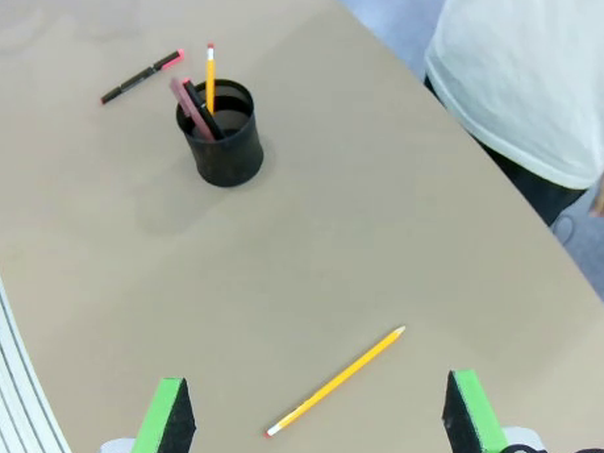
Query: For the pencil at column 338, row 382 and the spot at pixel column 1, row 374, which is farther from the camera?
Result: the spot at pixel column 1, row 374
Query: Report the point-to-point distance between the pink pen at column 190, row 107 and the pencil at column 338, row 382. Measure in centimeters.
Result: 31.8 cm
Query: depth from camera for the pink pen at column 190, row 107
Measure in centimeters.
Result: 47.4 cm
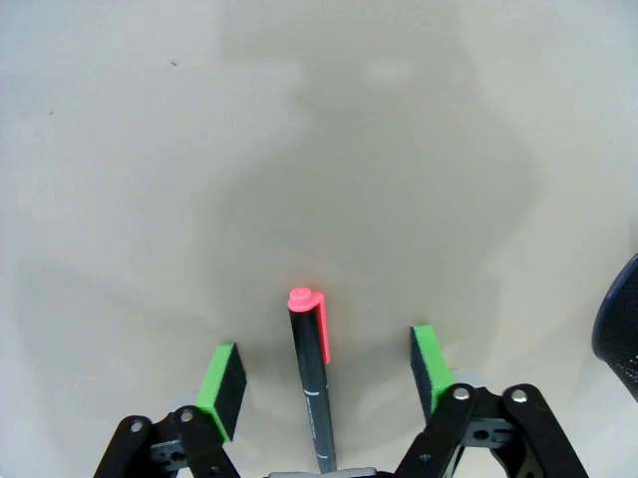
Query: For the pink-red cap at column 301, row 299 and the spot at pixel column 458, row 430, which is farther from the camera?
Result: the pink-red cap at column 301, row 299
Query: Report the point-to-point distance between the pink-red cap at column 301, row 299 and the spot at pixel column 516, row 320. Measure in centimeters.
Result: 10.0 cm
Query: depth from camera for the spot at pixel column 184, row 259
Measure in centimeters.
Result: 13.3 cm
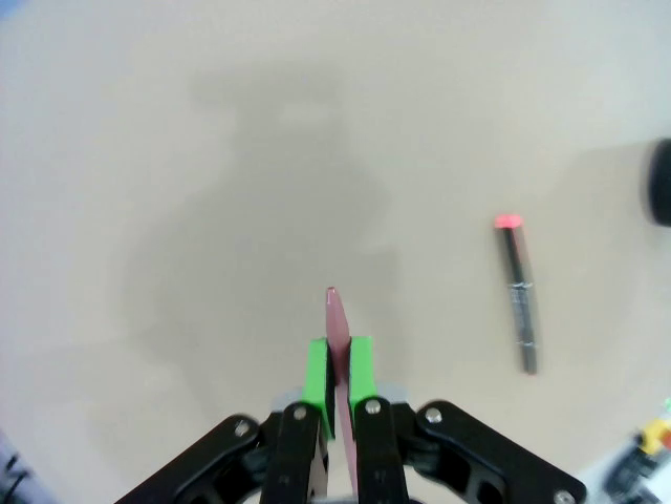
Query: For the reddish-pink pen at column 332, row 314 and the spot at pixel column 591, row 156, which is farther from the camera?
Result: the spot at pixel column 591, row 156
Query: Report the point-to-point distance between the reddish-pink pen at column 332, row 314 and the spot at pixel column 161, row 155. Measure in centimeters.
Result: 13.1 cm
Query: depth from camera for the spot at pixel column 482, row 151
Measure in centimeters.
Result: 21.4 cm
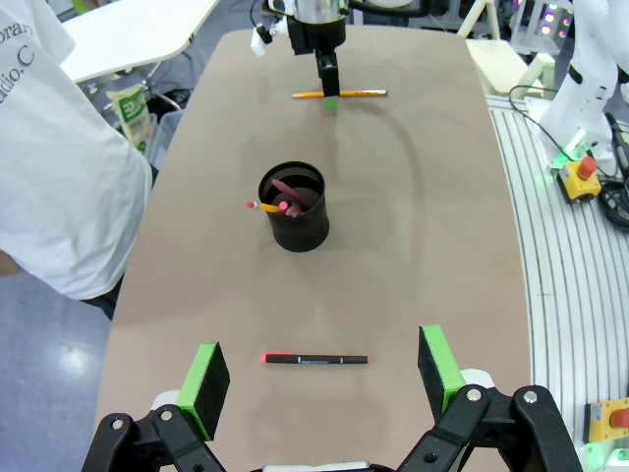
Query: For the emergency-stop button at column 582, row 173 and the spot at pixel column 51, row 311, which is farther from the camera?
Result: the spot at pixel column 51, row 311
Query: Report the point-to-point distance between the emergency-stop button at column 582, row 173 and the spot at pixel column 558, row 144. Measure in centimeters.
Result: 13.6 cm
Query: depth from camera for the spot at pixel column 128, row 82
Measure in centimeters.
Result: 222.2 cm
